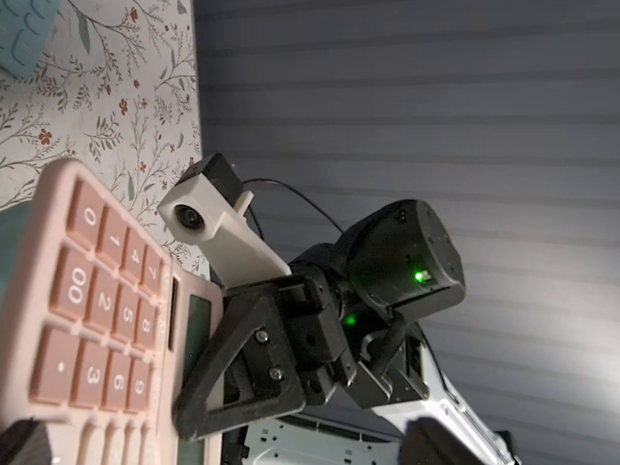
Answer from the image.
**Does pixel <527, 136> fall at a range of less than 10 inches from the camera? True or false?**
false

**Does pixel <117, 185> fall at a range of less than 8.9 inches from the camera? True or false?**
false

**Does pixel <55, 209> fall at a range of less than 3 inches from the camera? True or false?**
false

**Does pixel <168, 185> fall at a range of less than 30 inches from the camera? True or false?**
true

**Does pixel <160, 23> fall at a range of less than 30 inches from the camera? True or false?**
true

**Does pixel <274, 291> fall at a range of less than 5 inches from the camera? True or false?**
false

